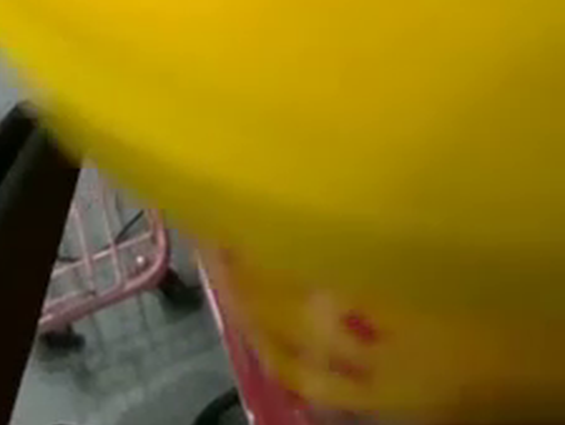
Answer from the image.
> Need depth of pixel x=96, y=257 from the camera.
4.0 ft
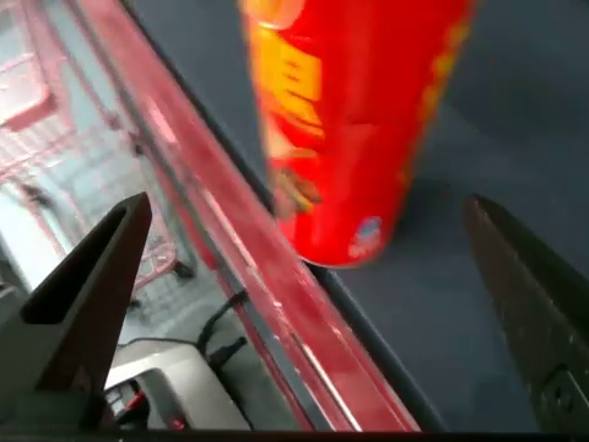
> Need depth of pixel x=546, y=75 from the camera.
1.0 ft
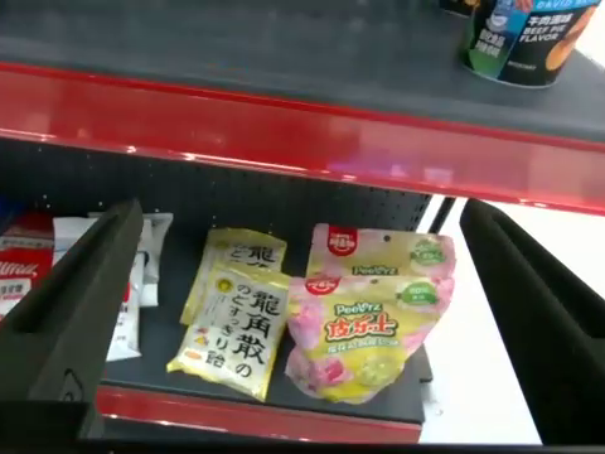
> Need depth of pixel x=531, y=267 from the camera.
0.3 ft
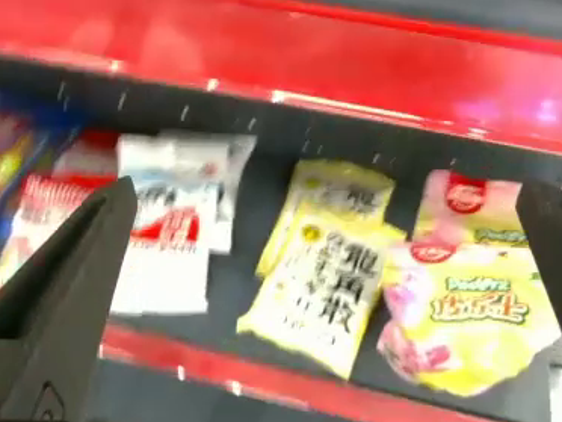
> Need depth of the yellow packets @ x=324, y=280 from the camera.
1.9 ft
